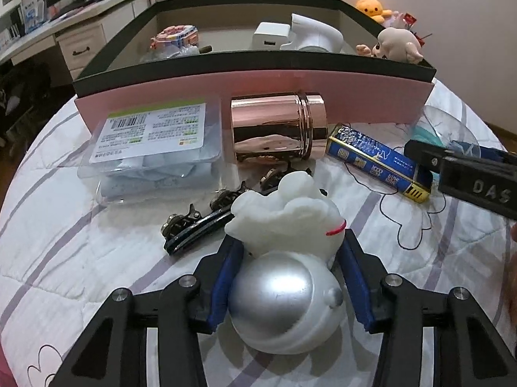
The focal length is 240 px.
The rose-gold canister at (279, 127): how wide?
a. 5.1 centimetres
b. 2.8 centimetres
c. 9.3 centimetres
a
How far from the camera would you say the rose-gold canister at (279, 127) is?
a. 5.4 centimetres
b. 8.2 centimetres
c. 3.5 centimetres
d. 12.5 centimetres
d
